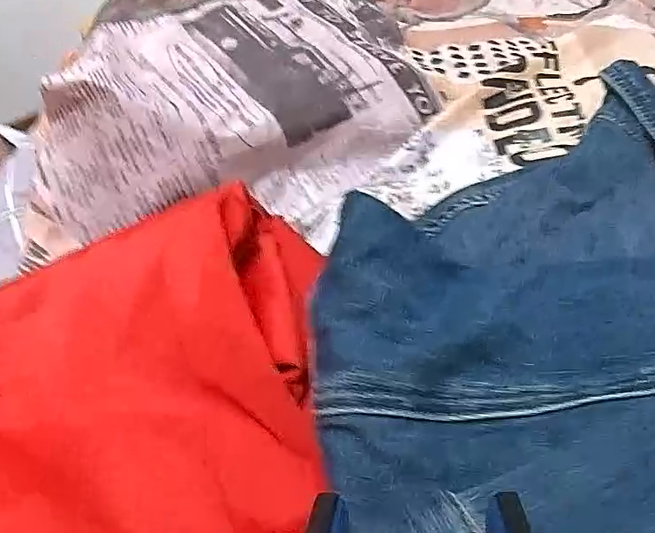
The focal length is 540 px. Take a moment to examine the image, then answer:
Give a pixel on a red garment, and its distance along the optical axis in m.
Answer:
(99, 422), 0.207 m

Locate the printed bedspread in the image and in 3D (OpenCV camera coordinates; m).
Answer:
[276,61], at (-0.043, -0.159, 0.400)

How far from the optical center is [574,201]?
0.794 ft

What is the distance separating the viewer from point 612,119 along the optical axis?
0.255 metres

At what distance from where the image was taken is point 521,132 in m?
0.363

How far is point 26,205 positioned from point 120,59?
121mm

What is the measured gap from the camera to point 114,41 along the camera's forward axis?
377 millimetres

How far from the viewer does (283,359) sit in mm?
204

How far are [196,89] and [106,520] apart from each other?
0.289 metres

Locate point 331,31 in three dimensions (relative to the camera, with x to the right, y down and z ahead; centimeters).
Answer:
(-0.3, -20.2, 43.5)

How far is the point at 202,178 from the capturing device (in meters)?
0.361

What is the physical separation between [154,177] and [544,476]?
0.304 m

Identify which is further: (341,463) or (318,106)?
(318,106)

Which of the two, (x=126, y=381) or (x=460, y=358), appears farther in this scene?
(x=126, y=381)

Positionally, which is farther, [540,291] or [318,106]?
[318,106]

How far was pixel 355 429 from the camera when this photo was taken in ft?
0.541

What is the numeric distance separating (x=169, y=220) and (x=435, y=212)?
13.0 cm

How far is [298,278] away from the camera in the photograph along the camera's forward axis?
0.844ft

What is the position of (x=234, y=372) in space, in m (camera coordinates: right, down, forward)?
(-0.037, 0.040, 0.208)
